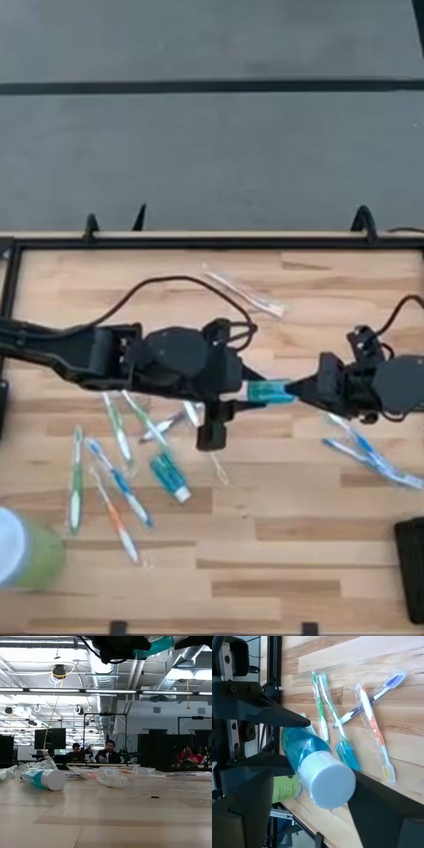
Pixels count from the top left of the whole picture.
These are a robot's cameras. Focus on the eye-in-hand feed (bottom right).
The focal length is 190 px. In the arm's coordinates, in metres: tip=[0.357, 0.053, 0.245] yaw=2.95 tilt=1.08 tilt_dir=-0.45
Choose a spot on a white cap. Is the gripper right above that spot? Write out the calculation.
White cap: at (328, 782)
Going straight down, the gripper lands at: (309, 774)
Error right in the image ~ 0.023 m
Error up in the image ~ 0.003 m
Image right, in the arm's axes = (cos(yaw), sin(yaw)) = (cos(2.95), sin(2.95)) = (-0.982, 0.190)
Image up, in the arm's axes = (-sin(yaw), cos(yaw)) = (-0.190, -0.982)
Move = error right * image right + error up * image up = 0.023 * (-0.982, 0.190) + 0.003 * (-0.190, -0.982) = (-0.023, 0.001) m
Target = tip + move = (0.357, 0.053) + (-0.023, 0.001) = (0.334, 0.054) m
Distance to move = sqrt((-0.023)**2 + 0.001**2) = 0.023 m
Lined up (within 0.02 m)? 0.023 >= 0.02, so no
